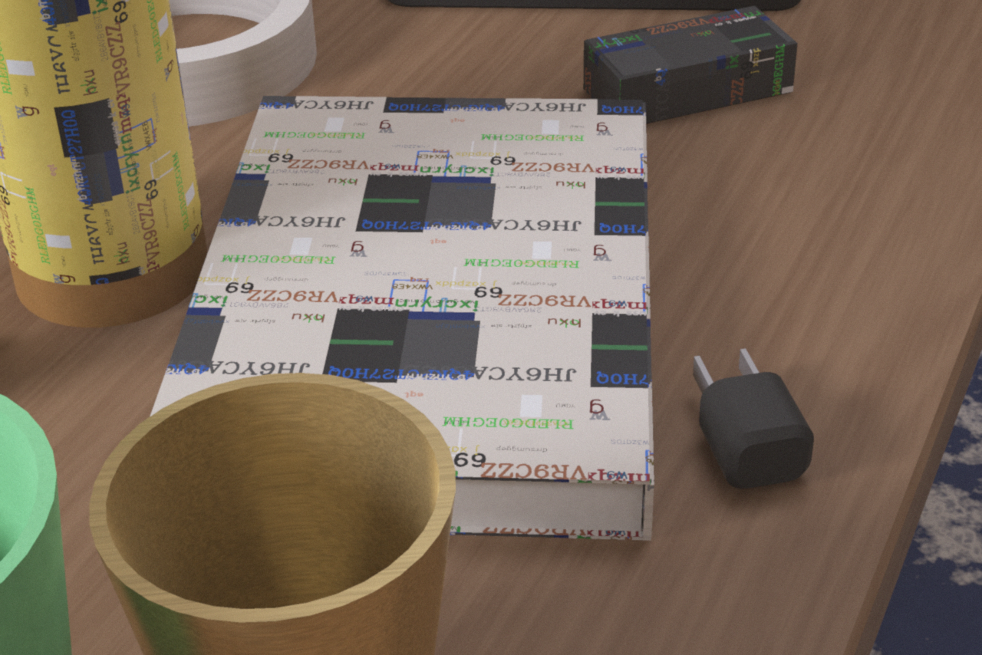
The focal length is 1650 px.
1. Tell me which of the box @ (693, 64) and the charger @ (753, 426) is more distant from the lens.
box
2. Guess how far the book @ (453, 290) is from the lens. (Unit: cm) Roughly is fine.
45
3. What's the 3D distance the book @ (453, 290) to the charger @ (753, 426) in cm? Roughly is fine.
9
4. What's the camera's distance to point (662, 89) in cm? Roughly is fine.
55
5. How far off is point (378, 605) from whoever took this picture in cm? Roughly is fine.
28
